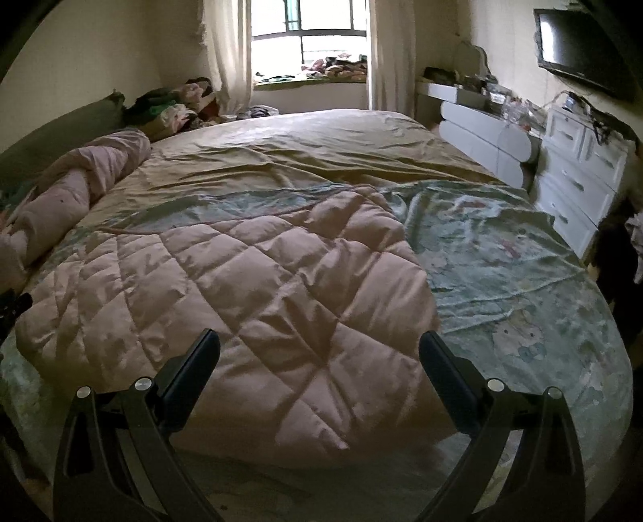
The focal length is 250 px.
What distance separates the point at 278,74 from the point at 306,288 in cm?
305.7

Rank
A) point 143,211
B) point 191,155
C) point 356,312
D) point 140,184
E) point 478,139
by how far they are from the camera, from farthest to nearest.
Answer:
point 478,139, point 191,155, point 140,184, point 143,211, point 356,312

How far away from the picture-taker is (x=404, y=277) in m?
0.21

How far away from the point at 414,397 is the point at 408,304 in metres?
0.08

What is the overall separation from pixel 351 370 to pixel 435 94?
2492mm

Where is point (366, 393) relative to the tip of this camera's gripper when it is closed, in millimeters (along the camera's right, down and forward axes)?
(32, 54, 23)

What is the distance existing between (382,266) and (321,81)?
8.885 ft

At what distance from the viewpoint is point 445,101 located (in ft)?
5.15

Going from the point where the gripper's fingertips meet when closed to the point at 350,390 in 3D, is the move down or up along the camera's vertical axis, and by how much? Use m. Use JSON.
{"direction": "down", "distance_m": 0.052}

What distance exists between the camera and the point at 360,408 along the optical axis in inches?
5.70

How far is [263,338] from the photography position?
18.1cm

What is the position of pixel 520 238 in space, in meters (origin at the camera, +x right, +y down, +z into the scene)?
(0.381, -0.047, 0.349)

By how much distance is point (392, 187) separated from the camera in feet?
1.58

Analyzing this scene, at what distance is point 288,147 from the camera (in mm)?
758

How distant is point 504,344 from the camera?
220mm

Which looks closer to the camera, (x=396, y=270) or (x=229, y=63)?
(x=396, y=270)

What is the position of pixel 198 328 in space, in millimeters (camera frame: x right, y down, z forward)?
(-96, 52, 174)

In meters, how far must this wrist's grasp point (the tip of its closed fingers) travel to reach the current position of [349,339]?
0.06

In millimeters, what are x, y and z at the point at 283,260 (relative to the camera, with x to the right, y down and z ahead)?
(-34, -3, 232)

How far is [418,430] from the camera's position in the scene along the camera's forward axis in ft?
0.43

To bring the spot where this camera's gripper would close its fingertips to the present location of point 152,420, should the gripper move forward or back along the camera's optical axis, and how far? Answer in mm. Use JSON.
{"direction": "back", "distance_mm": 84}

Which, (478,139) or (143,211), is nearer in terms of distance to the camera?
(143,211)

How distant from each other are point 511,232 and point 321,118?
1146 millimetres

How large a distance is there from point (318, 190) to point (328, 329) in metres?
0.39

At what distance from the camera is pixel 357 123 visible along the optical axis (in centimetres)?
103.1

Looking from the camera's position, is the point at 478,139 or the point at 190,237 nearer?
the point at 190,237

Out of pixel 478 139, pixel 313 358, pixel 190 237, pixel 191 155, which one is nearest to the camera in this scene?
pixel 313 358
